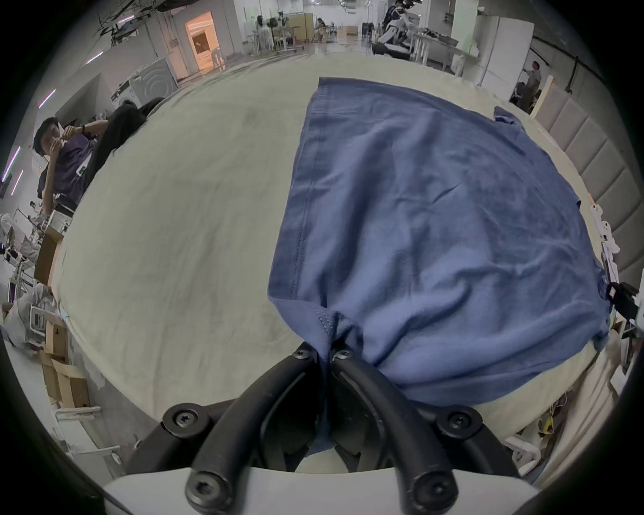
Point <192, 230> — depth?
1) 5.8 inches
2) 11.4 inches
1) 5.8 inches
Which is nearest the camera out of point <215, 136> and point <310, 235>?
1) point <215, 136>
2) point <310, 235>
2) point <310, 235>
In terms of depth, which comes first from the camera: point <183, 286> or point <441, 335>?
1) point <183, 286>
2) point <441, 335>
2) point <441, 335>
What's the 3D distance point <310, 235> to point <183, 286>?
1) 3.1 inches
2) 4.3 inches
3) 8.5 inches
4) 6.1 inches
2) 4.3 inches
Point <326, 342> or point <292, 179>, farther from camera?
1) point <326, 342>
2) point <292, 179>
2) point <292, 179>
